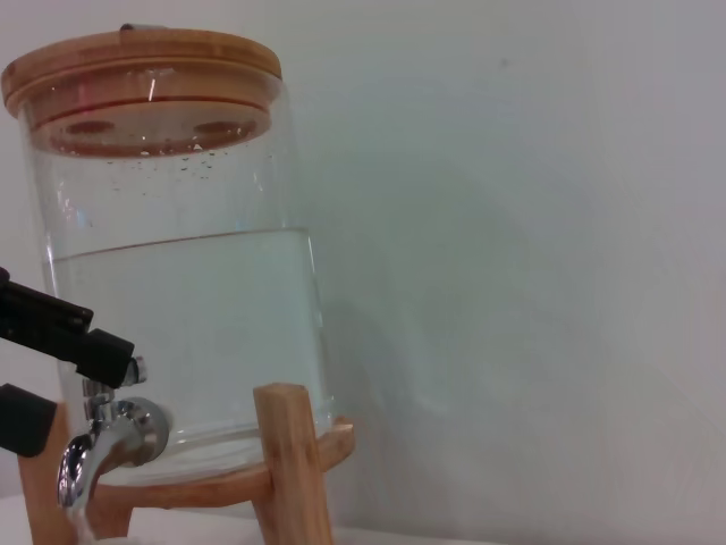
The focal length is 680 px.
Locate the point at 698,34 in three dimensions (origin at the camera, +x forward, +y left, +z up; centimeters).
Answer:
(37.6, -17.8, 13.1)

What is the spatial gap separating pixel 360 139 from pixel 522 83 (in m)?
0.123

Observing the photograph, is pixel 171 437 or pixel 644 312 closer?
pixel 171 437

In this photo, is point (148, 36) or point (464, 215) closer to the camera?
point (148, 36)

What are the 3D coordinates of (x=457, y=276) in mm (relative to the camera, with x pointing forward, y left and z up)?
(467, -59, 0)

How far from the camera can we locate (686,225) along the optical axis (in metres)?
0.390

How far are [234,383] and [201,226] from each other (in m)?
0.082

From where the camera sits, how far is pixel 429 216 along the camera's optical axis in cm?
47.3

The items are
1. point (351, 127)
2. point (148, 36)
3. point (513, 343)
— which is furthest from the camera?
point (351, 127)

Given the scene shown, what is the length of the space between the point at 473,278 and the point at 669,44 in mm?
179

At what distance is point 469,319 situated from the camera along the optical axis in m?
0.467

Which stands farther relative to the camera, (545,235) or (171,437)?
(545,235)

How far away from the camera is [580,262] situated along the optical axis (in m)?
0.423

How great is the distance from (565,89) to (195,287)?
9.72 inches

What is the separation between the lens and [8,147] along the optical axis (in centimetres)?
74.1

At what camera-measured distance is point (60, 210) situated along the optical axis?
13.88 inches

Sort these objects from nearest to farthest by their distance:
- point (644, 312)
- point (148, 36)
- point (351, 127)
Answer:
point (148, 36), point (644, 312), point (351, 127)

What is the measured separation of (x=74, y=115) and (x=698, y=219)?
1.098ft

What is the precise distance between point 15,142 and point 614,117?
61.9 centimetres

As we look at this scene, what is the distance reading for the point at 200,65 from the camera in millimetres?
340

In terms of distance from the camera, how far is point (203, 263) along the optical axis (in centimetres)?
35.1

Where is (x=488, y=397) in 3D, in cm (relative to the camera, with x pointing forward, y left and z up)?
(46.7, -8.0, -8.3)

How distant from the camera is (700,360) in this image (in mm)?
395
